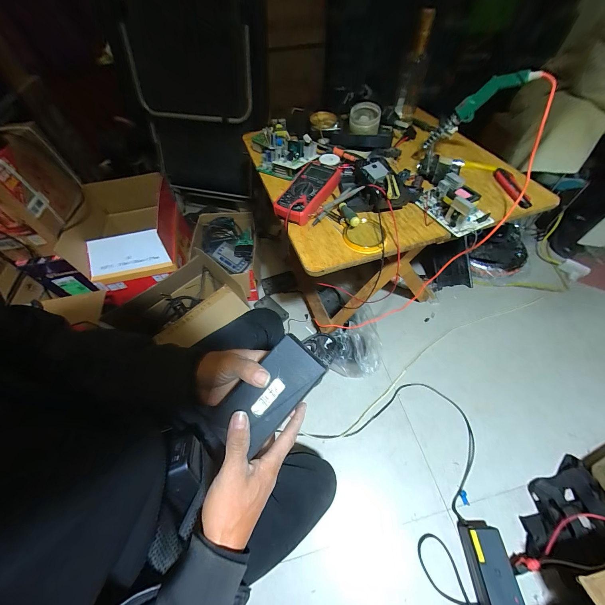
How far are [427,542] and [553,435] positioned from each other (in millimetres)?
523

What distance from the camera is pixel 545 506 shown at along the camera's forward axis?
67.1 centimetres

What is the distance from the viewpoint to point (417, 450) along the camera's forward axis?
0.791 m

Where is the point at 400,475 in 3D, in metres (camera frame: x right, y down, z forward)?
(0.294, 0.520, 0.766)

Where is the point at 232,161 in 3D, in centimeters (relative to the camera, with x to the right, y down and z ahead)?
(-29.6, -59.5, 107.5)

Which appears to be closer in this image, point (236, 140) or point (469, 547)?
point (469, 547)

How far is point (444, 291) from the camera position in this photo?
3.661 ft

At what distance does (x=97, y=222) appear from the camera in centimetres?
104.7

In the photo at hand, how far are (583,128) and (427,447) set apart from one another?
111.6cm

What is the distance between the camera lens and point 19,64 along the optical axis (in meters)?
0.986

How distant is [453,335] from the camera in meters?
1.006

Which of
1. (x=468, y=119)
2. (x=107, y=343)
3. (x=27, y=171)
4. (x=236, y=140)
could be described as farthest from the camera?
(x=236, y=140)

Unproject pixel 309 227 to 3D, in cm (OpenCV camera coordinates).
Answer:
(1.6, -17.1, 58.5)

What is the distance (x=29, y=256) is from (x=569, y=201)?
205.1 centimetres

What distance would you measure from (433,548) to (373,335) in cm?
58.1

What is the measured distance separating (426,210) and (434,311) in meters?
0.601

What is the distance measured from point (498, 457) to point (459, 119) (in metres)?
0.948

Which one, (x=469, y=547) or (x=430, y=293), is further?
(x=430, y=293)

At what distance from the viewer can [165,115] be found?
1024mm

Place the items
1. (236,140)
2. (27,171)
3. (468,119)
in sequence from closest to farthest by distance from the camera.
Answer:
(468,119), (27,171), (236,140)

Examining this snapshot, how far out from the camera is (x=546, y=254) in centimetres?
120.8

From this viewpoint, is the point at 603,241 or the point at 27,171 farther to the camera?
the point at 603,241

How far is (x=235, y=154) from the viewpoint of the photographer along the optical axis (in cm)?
103.8
